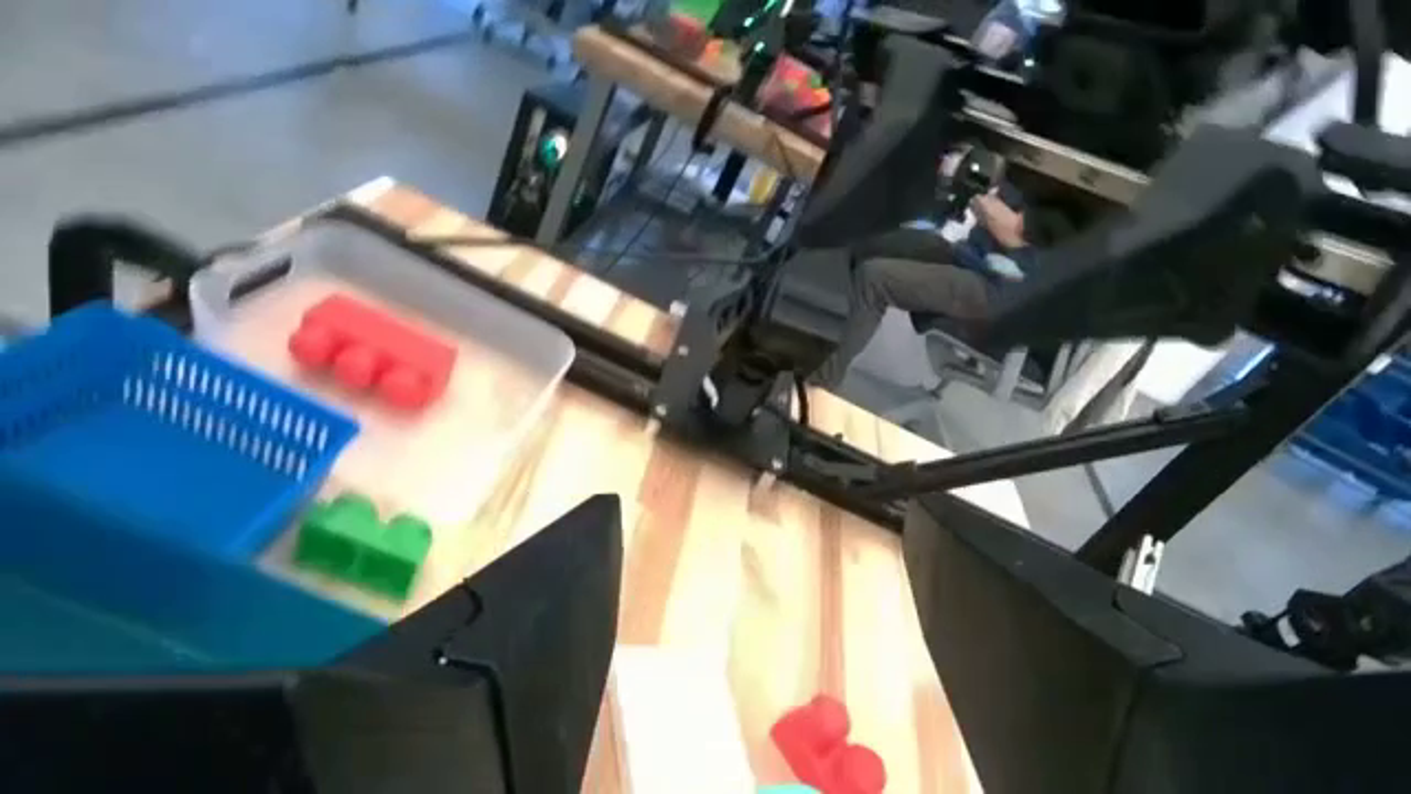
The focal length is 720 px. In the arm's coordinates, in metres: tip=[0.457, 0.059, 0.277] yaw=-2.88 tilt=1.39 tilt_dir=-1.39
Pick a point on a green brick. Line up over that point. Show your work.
Green brick: pixel (362, 541)
Where the gripper would land: below the picture
Offset right in the picture ≈ -0.103 m
Offset up in the picture ≈ 0.194 m
Picture right, in the arm's axes = (cos(yaw), sin(yaw)) = (cos(-2.88), sin(-2.88)) = (-0.966, -0.259)
Picture up, in the arm's axes = (-sin(yaw), cos(yaw)) = (0.259, -0.966)
Move = offset right · picture right + offset up · picture up = -0.103 · (-0.966, -0.259) + 0.194 · (0.259, -0.966) = (0.150, -0.161) m
Target = tip + move = (0.457, 0.059) + (0.150, -0.161) = (0.607, -0.102) m
Length of the move = √(0.150² + (-0.161)²) = 0.220 m
Lined up before moving (within 0.02 m)? 0.220 ≥ 0.02, so no
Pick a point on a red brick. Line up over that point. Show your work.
Red brick: pixel (371, 351)
Where the gripper would land: below the picture
Offset right in the picture ≈ -0.160 m
Offset up in the picture ≈ 0.344 m
Picture right, in the arm's axes = (cos(yaw), sin(yaw)) = (cos(-2.88), sin(-2.88)) = (-0.966, -0.259)
Picture up, in the arm's axes = (-sin(yaw), cos(yaw)) = (0.259, -0.966)
Move = offset right · picture right + offset up · picture up = -0.160 · (-0.966, -0.259) + 0.344 · (0.259, -0.966) = (0.244, -0.291) m
Target = tip + move = (0.457, 0.059) + (0.244, -0.291) = (0.701, -0.232) m
Length of the move = √(0.244² + (-0.291)²) = 0.380 m
Lined up before moving (within 0.02 m)? 0.380 ≥ 0.02, so no
